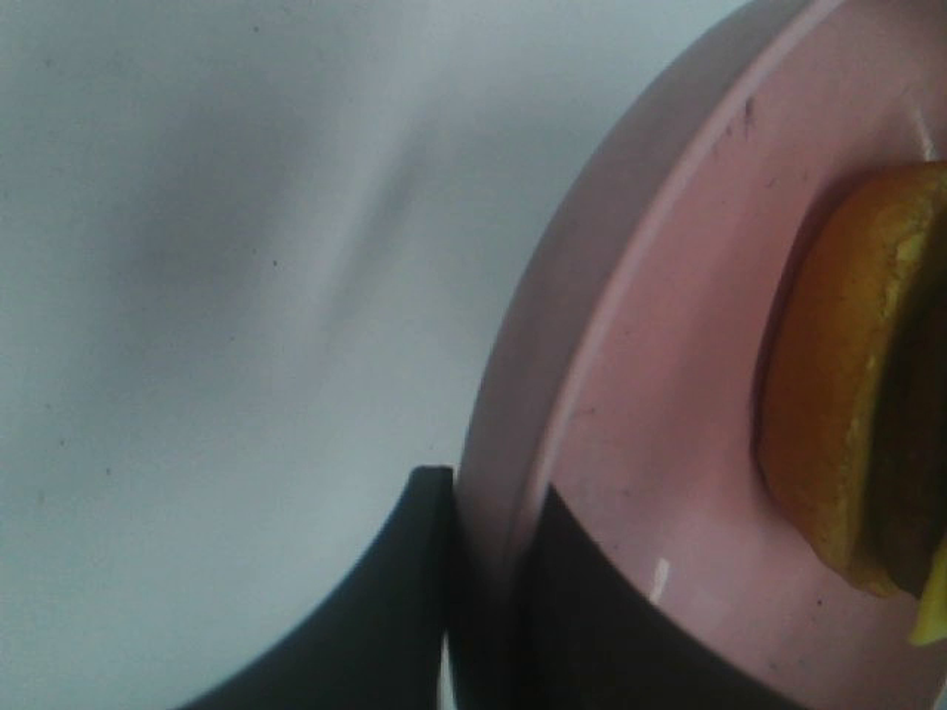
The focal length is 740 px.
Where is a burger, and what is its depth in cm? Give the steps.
Position in the image: (844, 401)
Edges: (850, 194), (850, 582)
Span in the image = 582 - 194 = 388 px
True span ~ 7.7 cm
Distance = focal length * true span / span in the image = 740 * 7.7 / 388 = 14.7 cm
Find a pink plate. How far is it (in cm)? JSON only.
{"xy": [622, 429], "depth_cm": 13.1}
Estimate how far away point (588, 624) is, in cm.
7.3
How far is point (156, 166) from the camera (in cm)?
20.3
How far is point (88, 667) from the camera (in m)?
0.210
